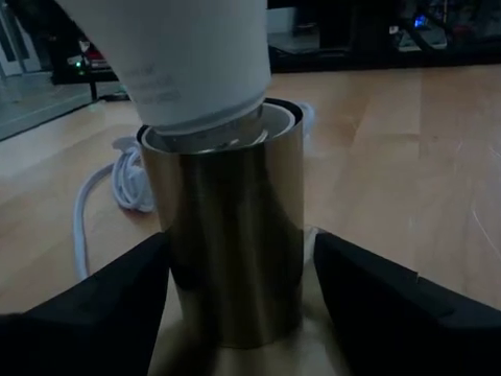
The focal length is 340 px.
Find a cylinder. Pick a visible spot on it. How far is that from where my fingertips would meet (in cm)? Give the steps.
Where the fingertips would meet: at (242, 248), depth ~ 10.9 cm
Cylinder: at (229, 192), depth ~ 8.0 cm
Forward = object depth - fingertip depth = 8.0 - 10.9 = -2.9 cm
Right of the fingertips ~ -0.6 cm
Down from the fingertips ~ -1.8 cm
Distance = sqrt(forward**2 + right**2 + down**2) = sqrt((-2.9)**2 + (-0.6)**2 + (-1.8)**2) = 3.5 cm
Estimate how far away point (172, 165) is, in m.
0.080
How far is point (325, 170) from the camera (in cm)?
22.2
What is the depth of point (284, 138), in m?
0.080
